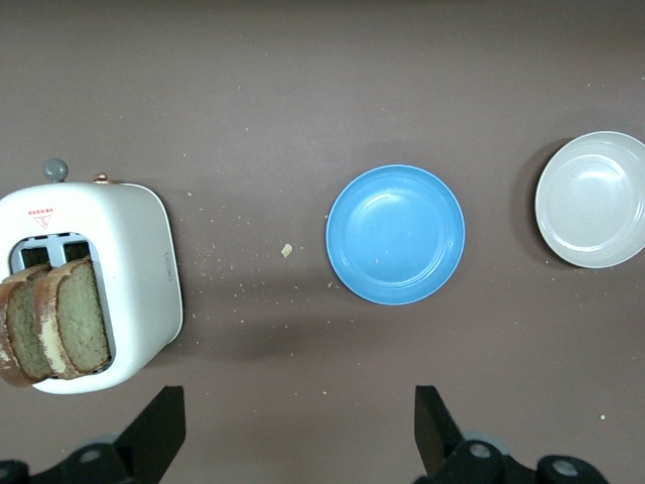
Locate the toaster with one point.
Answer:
(143, 277)

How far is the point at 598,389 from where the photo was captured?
2.031 feet

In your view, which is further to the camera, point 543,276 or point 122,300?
point 543,276

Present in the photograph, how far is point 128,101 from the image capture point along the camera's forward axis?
528 millimetres

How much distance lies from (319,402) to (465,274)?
0.293 meters

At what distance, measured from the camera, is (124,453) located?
111mm

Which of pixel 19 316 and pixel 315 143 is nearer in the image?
pixel 19 316

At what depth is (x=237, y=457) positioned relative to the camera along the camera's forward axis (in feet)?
1.961

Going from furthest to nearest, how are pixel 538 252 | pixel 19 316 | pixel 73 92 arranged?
pixel 538 252 > pixel 73 92 > pixel 19 316

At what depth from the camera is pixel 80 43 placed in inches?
20.31

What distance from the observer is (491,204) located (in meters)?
0.574

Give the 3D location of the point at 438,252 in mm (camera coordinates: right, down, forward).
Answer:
(164, 9, 567)

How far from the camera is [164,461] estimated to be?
130 millimetres

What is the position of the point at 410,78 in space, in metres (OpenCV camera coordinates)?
(0.119, -0.237, 0.547)

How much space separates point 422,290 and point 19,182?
582mm

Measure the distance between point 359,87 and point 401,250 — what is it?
0.238 meters

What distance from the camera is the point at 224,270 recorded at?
1.845 feet

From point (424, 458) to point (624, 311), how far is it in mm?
639
